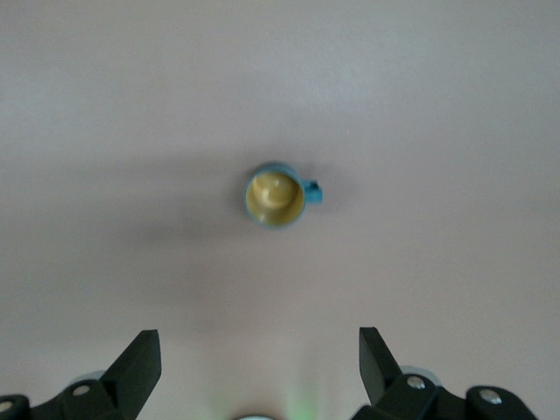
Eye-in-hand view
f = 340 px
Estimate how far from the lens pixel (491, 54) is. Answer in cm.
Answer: ~47.9 cm
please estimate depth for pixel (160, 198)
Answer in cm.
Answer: ~54.3 cm
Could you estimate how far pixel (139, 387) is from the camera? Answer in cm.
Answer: ~12.9 cm
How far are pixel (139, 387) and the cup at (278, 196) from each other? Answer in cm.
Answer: ~41.9 cm
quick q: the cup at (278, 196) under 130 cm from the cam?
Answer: yes
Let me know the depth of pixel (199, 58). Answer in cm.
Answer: ~48.3 cm
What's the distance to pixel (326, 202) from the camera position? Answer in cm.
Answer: ~54.3 cm
